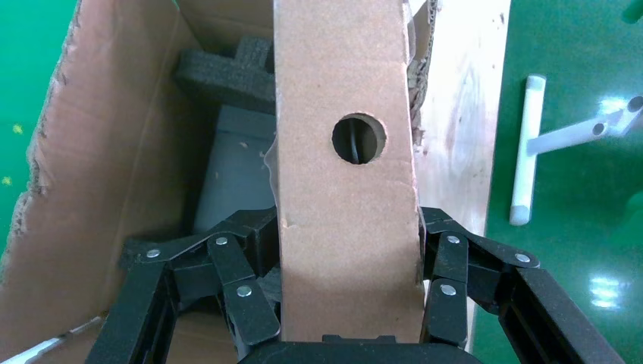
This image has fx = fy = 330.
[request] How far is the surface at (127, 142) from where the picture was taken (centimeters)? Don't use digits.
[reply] thirty-eight centimetres
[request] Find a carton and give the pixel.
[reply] (91, 189)
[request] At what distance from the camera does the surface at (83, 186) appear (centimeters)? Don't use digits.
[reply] thirty-two centimetres
